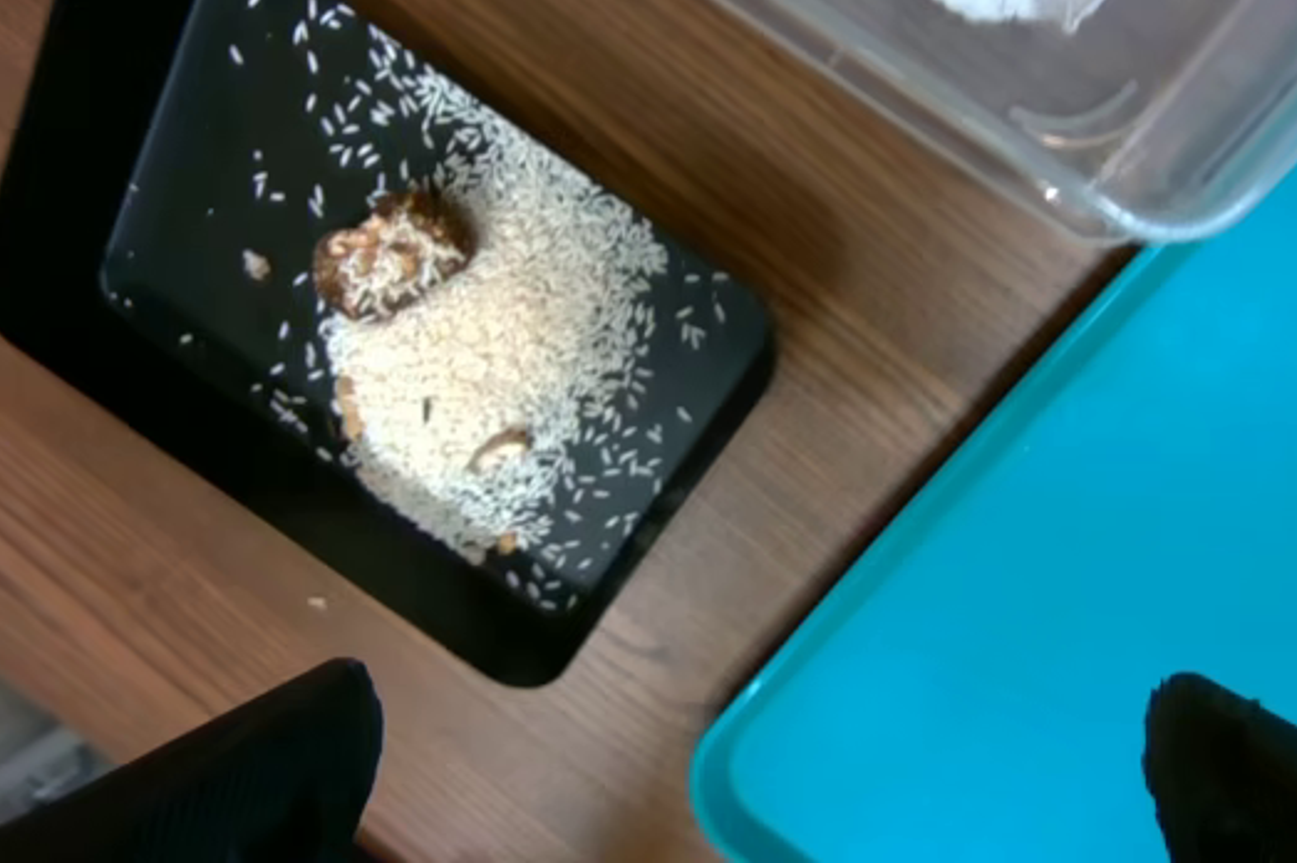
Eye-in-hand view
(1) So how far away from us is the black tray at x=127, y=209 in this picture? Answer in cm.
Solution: Approximately 33.1 cm.
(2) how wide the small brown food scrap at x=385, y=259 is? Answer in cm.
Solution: I'd estimate 3.2 cm.
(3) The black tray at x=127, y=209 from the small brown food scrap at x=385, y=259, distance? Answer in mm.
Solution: Around 137 mm, point to point.
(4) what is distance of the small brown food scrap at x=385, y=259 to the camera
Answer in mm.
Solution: I'd estimate 290 mm.
